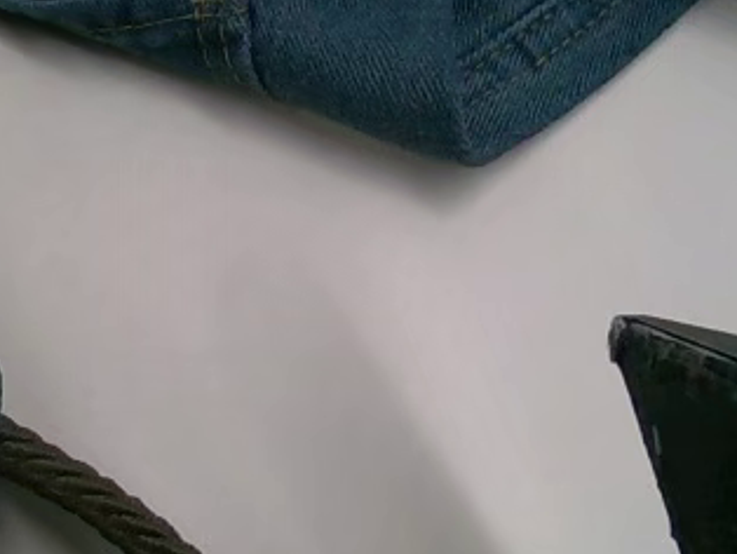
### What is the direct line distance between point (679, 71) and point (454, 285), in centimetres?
6.4 centimetres

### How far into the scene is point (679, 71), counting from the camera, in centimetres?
17.7 centimetres

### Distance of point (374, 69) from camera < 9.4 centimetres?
no

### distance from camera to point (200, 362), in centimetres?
13.6 centimetres

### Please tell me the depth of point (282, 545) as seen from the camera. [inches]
4.9 inches

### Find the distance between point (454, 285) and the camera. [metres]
0.150 metres

